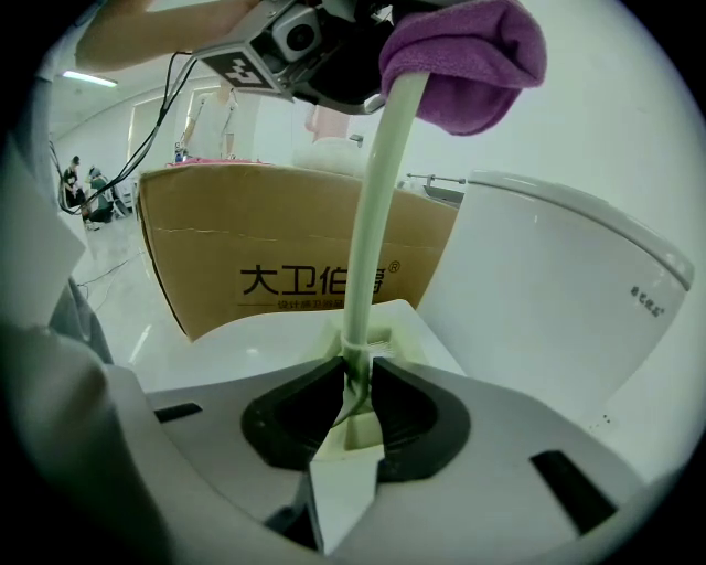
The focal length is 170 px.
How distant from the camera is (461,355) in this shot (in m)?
0.25

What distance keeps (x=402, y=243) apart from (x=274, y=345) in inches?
14.11

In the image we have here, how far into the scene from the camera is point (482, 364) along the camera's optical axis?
212mm

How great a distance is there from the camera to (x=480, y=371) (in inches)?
8.40

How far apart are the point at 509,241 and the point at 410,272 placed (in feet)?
0.94

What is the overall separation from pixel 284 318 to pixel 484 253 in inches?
13.75

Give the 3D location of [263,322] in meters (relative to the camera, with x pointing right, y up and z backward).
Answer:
(-0.154, -0.078, -0.249)

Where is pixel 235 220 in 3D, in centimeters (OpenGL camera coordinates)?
(-22.7, 10.6, -26.6)

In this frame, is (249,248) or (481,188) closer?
(481,188)

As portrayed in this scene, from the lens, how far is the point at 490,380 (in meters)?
0.19

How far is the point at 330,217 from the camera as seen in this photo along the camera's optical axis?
1.064 ft

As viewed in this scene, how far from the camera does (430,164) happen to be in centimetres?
59.7

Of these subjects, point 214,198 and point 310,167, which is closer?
point 214,198

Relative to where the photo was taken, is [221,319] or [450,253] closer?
[450,253]

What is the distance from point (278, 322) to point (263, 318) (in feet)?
0.09

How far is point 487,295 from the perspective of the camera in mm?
221

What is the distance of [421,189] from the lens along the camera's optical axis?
1.434 ft
